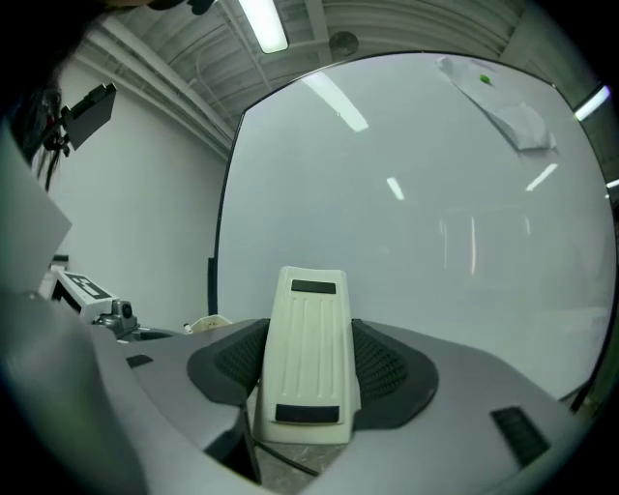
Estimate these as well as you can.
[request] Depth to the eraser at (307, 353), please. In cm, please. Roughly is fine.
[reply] 7 cm.
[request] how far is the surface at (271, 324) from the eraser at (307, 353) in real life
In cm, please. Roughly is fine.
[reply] Looks like 3 cm.
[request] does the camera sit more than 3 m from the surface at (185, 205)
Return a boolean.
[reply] False
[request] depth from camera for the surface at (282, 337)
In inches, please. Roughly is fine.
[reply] I'd say 3 in.
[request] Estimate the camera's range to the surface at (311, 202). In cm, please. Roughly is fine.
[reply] It's about 26 cm away.
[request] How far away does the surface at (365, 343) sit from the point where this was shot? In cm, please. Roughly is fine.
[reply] Maybe 7 cm.
